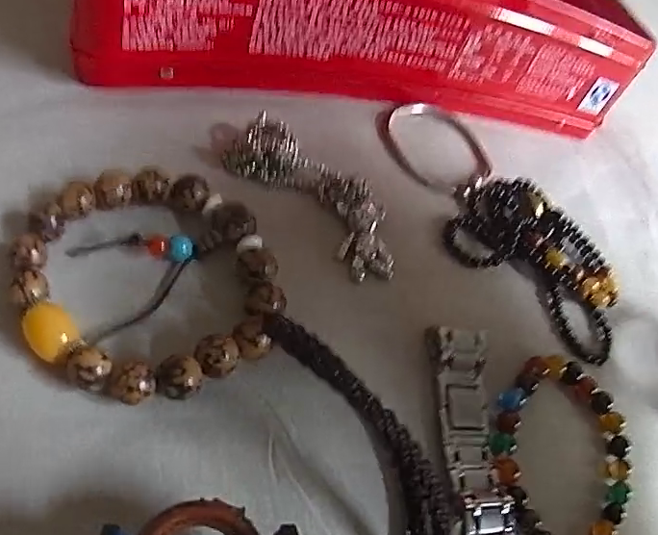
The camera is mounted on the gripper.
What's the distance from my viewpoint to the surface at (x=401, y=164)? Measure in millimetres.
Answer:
222
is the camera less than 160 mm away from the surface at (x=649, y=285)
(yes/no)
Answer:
no
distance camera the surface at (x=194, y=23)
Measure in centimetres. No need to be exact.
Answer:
19
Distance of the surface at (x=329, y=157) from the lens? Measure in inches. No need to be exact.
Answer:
8
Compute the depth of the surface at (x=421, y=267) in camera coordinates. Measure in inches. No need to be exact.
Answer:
8
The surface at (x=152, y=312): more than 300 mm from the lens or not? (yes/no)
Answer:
no
